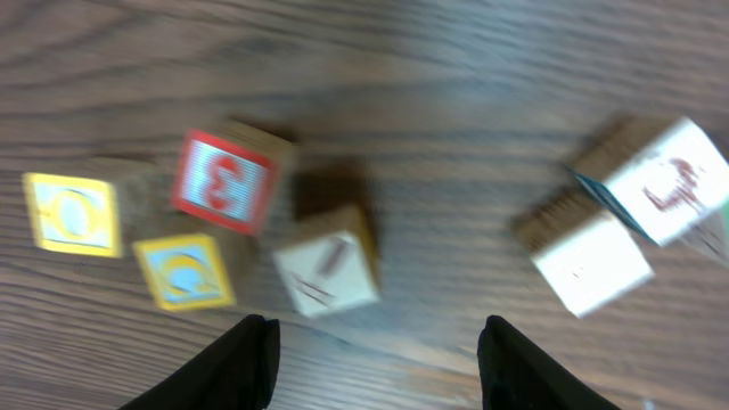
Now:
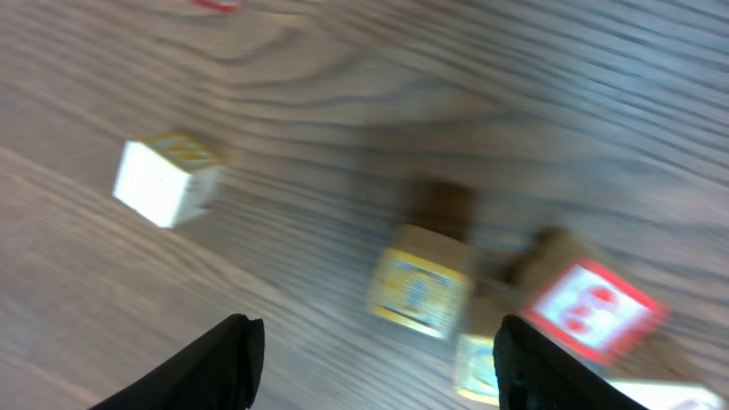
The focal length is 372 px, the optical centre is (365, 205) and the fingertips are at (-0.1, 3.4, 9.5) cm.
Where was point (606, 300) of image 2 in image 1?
[232, 169]
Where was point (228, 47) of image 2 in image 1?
out of view
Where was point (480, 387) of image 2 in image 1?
[174, 297]
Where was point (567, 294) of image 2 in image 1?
[200, 172]
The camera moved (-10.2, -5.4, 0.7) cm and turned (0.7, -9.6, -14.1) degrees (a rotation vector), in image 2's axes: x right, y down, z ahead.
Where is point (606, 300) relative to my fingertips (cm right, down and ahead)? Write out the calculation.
In image 1: (232, 169)
Lens distortion: small
Corrected for the turn = (232, 169) rotated by (-0.7, 9.6, 14.1) degrees = (310, 152)
Parallax in x = 310 - 606 = -296 px
Pixels from centre = 310 - 365 = -55 px
Depth = (focal length × move right - pixels from centre × move ahead) / parallax = (372 × (-10.2) - (-55) × 0.7) / (-296) = (-3794.4 - (-38.5)) / (-296) = -3755.9 / (-296) = 12.7 cm
Right of the camera = (x - centre x) × depth / focal length = (606 - 365) × 12.7 / 372 = 8.2 cm
Down from the camera = (y - centre y) × depth / focal length = (300 - 205) × 12.7 / 372 = 3.2 cm
From the fingertips = (right, down, depth) - fingertips = (8.2, 3.2, 12.7) - (-0.1, 3.4, 9.5) = (8.3, -0.2, 3.2) cm
Would the fingertips close on that exact spot? no
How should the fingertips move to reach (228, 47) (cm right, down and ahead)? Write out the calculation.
In image 1: out of view, so can't triangulate
Depth ≈ 16.7 cm
Right of the camera = (x - centre x) × depth / focal length = (228 - 365) × 16.7 / 372 = -6.2 cm
Down from the camera = (y - centre y) × depth / focal length = (47 - 205) × 16.7 / 372 = -7.1 cm
From the fingertips = (right, down, depth) - fingertips = (-6.2, -7.1, 16.7) - (-0.1, 3.4, 9.5) = (-6.1, -10.5, 7.2) cm
Would the fingertips close on that exact spot? no
